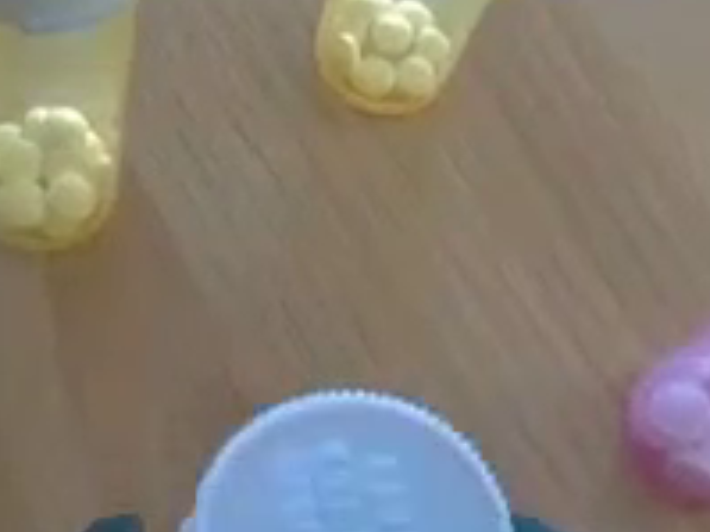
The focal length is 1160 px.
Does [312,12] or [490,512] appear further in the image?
[312,12]

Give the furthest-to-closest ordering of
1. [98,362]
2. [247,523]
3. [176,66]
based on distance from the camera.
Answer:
[176,66], [98,362], [247,523]

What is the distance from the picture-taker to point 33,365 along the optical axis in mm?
156

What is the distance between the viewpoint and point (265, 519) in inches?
3.50

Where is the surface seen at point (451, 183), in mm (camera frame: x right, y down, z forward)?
(15, -13, 188)

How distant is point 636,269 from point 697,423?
3.4 centimetres

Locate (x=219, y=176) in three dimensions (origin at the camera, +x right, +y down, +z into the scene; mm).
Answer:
(-21, -14, 179)

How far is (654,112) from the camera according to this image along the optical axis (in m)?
0.204

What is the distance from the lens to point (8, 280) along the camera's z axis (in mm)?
161

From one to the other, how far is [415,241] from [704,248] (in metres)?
0.048

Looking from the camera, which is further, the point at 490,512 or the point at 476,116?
the point at 476,116

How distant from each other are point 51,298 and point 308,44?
6.2 cm

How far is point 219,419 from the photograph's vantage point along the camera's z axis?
0.161 metres

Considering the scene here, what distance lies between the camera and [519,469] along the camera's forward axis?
17.1 cm

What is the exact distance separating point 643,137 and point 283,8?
0.209 ft

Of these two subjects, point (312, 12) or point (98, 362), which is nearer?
point (98, 362)

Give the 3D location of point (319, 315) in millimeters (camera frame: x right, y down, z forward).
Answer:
(-6, 8, 173)

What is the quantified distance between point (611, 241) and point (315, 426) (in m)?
0.109

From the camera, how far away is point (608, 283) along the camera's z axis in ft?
0.615

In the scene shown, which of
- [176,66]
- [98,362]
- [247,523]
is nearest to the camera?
[247,523]

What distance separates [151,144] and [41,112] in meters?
0.044

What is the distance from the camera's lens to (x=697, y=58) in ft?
0.692

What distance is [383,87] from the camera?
18.3cm
